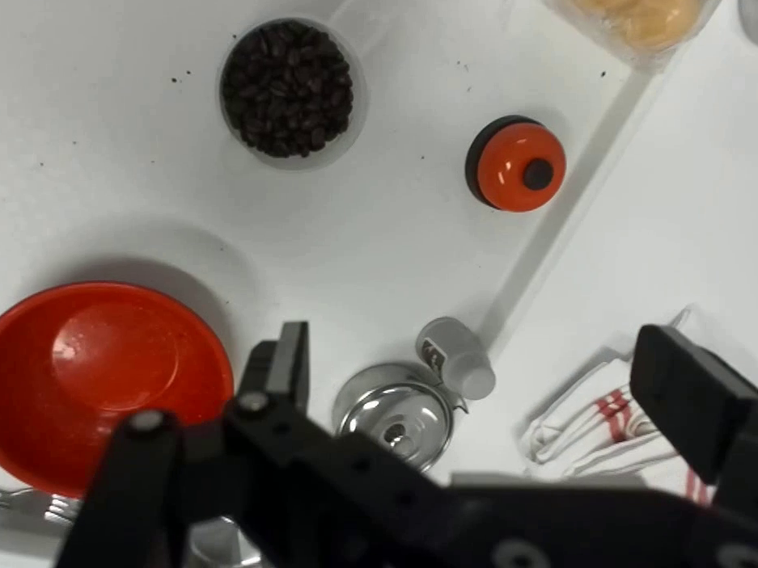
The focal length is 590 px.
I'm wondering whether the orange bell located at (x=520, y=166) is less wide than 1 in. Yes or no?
no
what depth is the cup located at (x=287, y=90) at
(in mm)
The camera is 361 mm from the cup located at (x=287, y=90).
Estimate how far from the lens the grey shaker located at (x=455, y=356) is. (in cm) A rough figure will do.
Looks like 44 cm.
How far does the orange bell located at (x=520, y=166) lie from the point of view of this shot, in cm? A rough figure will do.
40 cm from the camera.
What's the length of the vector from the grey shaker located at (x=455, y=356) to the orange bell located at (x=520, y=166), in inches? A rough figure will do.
Roughly 6 in.
